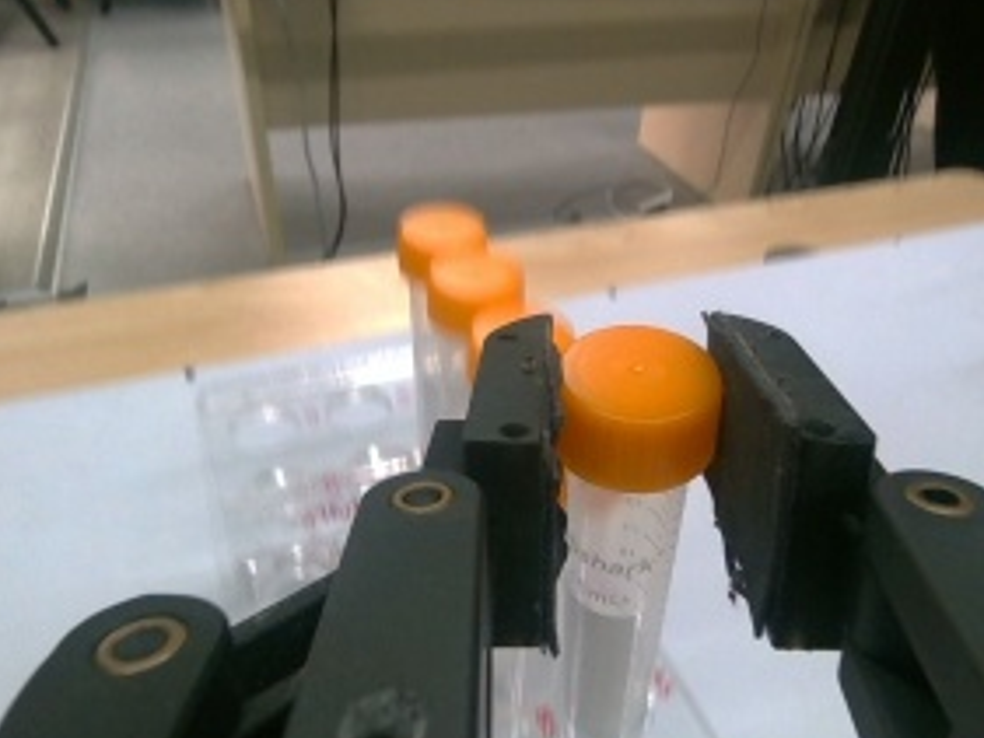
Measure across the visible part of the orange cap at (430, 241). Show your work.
Real size ≈ 1.9 cm
Opposite edges: (400, 241), (484, 241)
Size in pixels = 484 − 400 = 84 px
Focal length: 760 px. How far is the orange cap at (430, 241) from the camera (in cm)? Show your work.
Distance = focal length × real size / size in pixels = 760 × 1.9 / 84 = 17.2 cm
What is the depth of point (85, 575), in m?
0.233
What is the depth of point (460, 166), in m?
2.098
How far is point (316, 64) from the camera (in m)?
1.331
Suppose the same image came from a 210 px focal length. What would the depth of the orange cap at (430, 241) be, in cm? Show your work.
Distance = focal length × real size / size in pixels = 210 × 1.9 / 84 = 4.8 cm
